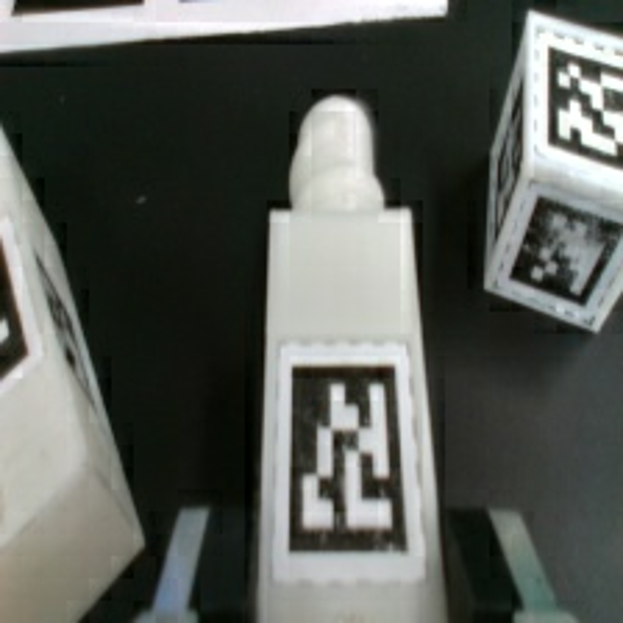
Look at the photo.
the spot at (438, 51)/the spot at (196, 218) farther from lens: the spot at (438, 51)
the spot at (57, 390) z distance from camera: 8.2 centimetres
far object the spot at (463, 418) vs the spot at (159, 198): the spot at (159, 198)
